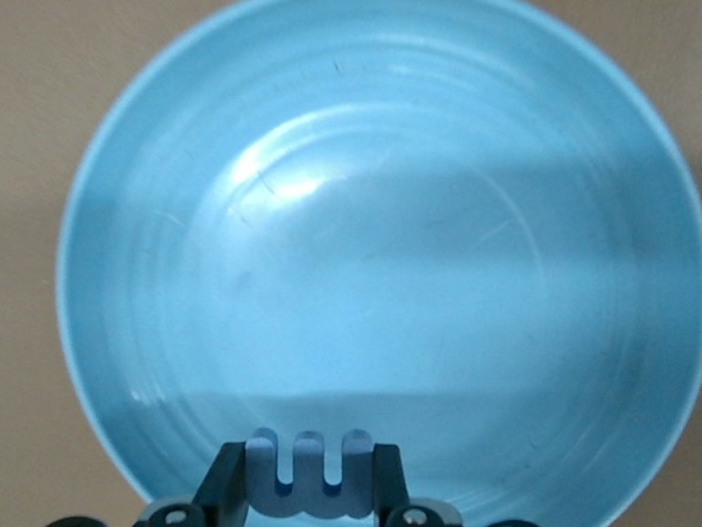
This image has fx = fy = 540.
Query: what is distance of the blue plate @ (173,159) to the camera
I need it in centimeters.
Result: 17.7 centimeters.
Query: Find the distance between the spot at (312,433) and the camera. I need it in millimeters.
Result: 154 millimeters.
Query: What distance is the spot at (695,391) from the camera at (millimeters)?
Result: 156 millimeters.
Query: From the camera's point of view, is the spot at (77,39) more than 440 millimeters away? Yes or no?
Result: No.
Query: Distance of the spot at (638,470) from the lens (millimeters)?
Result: 164 millimeters.
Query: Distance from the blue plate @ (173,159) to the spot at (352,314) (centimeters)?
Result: 7.9 centimeters.
